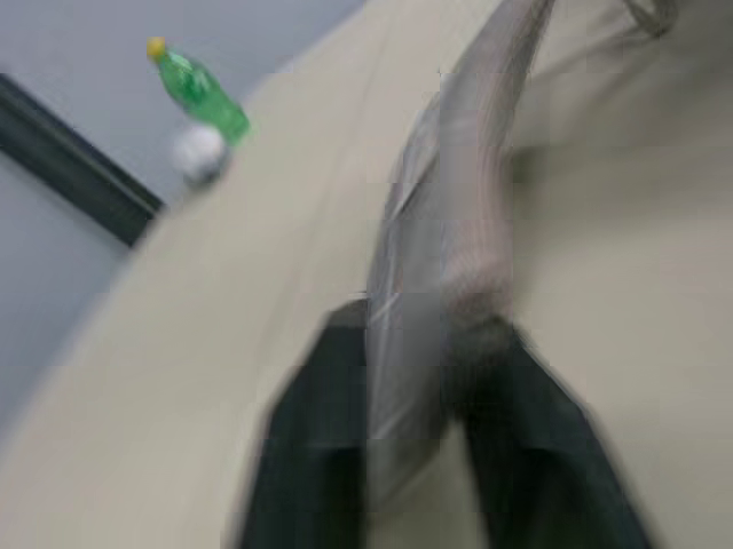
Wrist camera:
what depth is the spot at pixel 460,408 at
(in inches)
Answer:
Somewhere near 2.7 in.
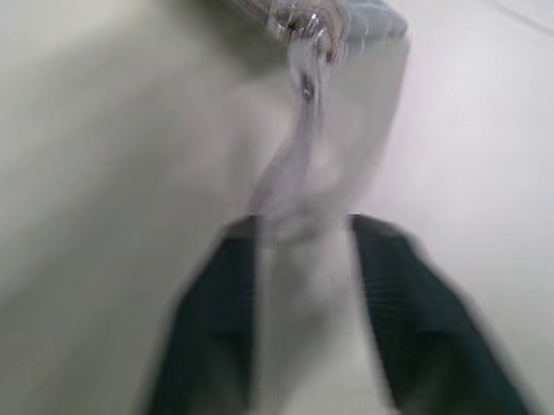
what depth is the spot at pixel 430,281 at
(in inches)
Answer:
Somewhere near 2.7 in.
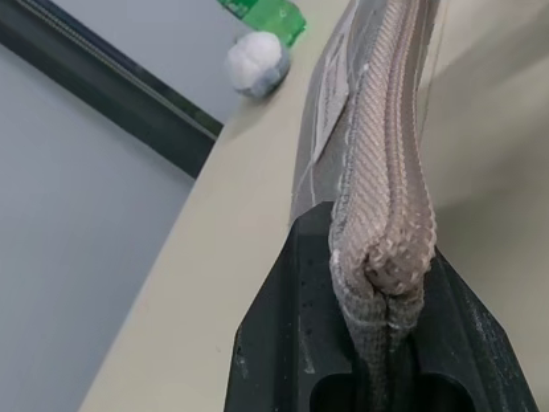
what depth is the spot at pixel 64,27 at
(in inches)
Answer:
Somewhere near 31.1 in.
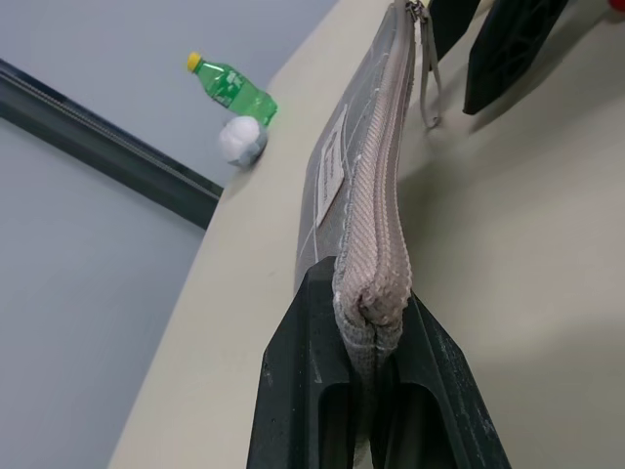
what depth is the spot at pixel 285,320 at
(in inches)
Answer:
Somewhere near 2.8 in.
